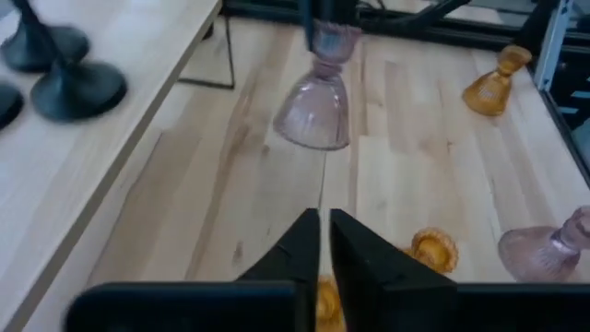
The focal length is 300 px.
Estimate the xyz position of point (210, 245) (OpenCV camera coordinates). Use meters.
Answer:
(-0.096, 0.085, 0.329)

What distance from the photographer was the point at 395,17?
0.605m

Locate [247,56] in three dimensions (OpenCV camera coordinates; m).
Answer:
(-0.089, -0.200, 0.532)

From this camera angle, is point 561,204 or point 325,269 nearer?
point 325,269

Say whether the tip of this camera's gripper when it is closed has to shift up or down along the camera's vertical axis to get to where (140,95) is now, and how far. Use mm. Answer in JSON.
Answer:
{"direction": "up", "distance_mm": 81}

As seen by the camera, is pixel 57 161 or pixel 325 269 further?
pixel 325 269

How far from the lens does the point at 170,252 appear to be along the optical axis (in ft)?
1.053

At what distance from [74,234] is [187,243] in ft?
0.504

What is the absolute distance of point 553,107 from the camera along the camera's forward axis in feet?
1.631

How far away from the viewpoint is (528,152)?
1.437 feet

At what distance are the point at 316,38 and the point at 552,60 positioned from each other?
21.42 inches

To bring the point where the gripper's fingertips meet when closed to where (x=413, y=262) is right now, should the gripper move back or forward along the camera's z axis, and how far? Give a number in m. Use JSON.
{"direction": "back", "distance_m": 0.043}

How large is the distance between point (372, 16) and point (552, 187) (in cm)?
43.7

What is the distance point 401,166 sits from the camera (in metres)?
0.409

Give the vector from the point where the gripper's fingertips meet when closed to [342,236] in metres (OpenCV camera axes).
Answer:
(0.003, 0.000, -0.025)

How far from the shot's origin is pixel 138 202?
35.3 centimetres

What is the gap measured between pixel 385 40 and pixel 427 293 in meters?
0.632

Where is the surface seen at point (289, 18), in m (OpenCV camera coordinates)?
(-0.017, -0.302, 0.598)

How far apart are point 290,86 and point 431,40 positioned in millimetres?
321

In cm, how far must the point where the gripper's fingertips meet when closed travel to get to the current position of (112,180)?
17.3

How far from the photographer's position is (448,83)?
52.3 cm

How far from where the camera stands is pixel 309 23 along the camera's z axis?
0.226 m

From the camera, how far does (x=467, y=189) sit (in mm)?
393

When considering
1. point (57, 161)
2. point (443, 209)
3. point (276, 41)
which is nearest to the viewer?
point (57, 161)

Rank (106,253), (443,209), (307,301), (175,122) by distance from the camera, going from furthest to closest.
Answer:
(175,122) → (443,209) → (106,253) → (307,301)

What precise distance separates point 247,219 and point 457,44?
546mm

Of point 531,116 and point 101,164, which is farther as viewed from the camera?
point 531,116
